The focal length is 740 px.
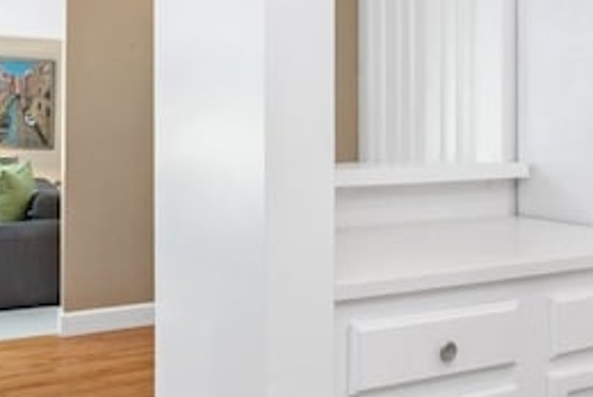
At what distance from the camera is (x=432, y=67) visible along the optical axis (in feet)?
8.89

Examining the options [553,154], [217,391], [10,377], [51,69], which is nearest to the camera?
[217,391]

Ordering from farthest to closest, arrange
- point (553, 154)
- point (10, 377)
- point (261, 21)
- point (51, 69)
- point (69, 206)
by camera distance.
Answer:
point (51, 69)
point (69, 206)
point (10, 377)
point (553, 154)
point (261, 21)

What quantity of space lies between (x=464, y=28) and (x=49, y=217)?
4.02 m

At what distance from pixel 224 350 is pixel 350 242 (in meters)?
0.45

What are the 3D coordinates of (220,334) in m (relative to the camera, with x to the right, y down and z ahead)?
(-0.14, 0.26, 1.44)

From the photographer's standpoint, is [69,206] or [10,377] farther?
[69,206]

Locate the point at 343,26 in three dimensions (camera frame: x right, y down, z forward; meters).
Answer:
(0.22, -0.79, 3.38)

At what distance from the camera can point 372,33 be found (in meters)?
3.15

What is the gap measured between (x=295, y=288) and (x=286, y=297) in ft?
0.07

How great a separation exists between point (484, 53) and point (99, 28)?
2.69m

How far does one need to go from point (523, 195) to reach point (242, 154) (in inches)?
46.7

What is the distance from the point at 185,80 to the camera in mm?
1643

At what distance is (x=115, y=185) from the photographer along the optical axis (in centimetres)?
435

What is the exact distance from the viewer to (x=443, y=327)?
4.48 ft

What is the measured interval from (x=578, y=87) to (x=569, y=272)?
0.67m

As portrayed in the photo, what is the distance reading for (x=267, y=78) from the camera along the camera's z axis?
1.20 m

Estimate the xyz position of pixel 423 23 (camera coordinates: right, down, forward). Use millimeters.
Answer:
(484, -661, 2748)

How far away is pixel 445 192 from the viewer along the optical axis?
210cm

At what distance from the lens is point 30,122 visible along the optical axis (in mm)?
8960

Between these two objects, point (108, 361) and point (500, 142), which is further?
point (108, 361)

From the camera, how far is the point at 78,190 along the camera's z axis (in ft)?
14.0

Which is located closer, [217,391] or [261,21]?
[261,21]
